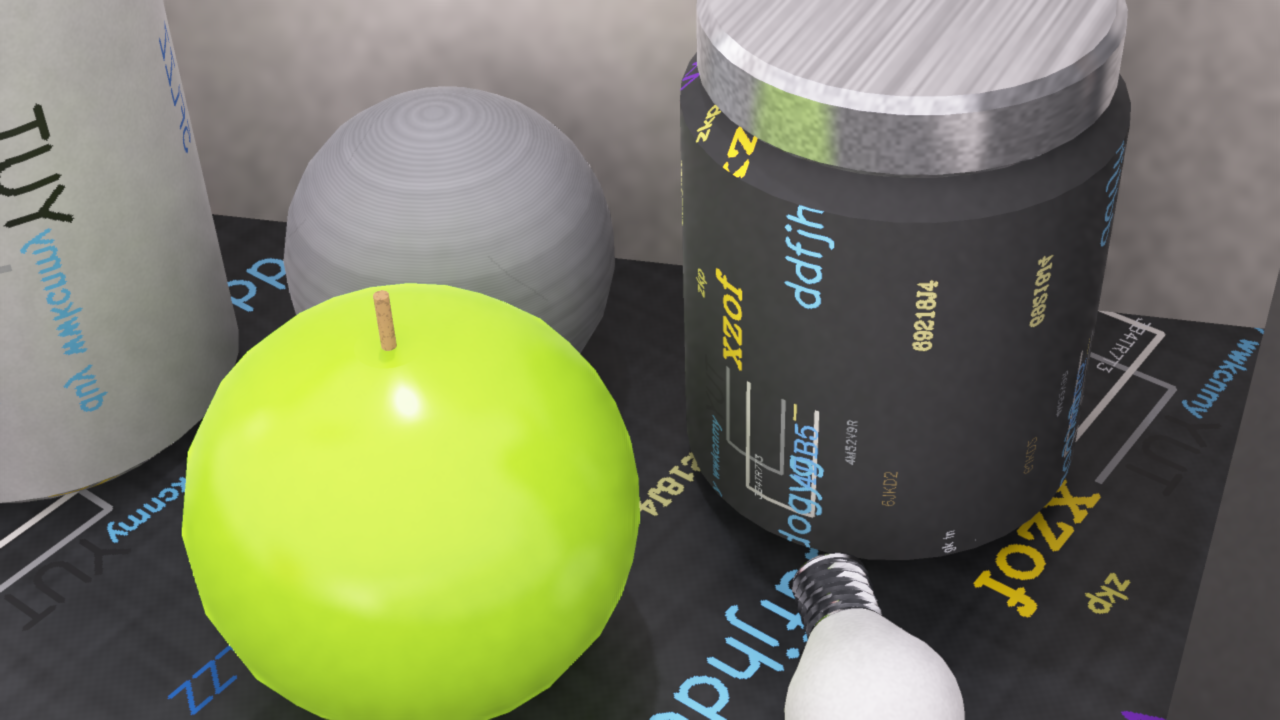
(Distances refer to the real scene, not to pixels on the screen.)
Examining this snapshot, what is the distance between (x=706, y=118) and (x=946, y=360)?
0.058 m

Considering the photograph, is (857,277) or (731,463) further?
(731,463)

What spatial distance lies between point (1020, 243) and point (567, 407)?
78 mm

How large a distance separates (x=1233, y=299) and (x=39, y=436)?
0.816ft

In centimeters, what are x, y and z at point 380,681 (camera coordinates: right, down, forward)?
(-4.0, 5.0, 27.5)

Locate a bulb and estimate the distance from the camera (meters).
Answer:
[861,654], 0.284 meters

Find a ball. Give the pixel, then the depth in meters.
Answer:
(454, 209), 0.330 meters

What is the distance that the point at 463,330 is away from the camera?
0.939 feet

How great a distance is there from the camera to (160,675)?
1.061 feet

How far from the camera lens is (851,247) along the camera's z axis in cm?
28.7

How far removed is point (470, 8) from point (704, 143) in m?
0.101

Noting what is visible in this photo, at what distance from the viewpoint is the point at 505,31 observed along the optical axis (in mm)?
382

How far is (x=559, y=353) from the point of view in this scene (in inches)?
11.55

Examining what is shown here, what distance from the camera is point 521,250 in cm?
33.3

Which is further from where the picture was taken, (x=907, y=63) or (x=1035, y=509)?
(x=1035, y=509)

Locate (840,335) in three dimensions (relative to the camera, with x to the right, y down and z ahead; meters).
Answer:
(0.034, -0.004, 0.299)

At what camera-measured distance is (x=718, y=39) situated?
290 mm

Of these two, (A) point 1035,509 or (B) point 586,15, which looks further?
(B) point 586,15

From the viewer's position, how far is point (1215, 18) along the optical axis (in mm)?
344
